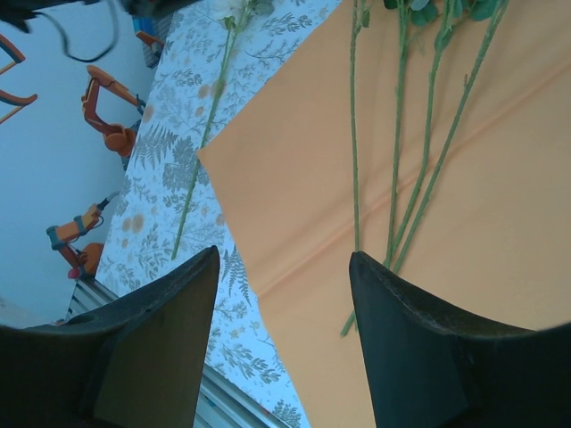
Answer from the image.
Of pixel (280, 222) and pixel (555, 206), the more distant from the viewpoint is pixel (280, 222).
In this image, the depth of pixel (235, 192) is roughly 55 cm.
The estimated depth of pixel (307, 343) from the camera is 42 cm.
